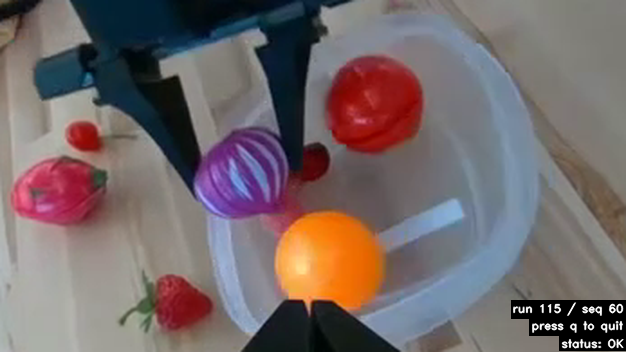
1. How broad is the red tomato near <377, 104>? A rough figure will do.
Approx. 0.05m
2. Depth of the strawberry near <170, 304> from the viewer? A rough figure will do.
Approx. 0.34m
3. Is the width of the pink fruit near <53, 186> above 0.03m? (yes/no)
Yes
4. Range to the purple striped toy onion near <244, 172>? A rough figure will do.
Approx. 0.28m
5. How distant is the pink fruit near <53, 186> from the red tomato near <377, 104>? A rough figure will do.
Approx. 0.22m
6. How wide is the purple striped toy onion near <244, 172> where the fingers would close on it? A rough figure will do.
Approx. 0.05m
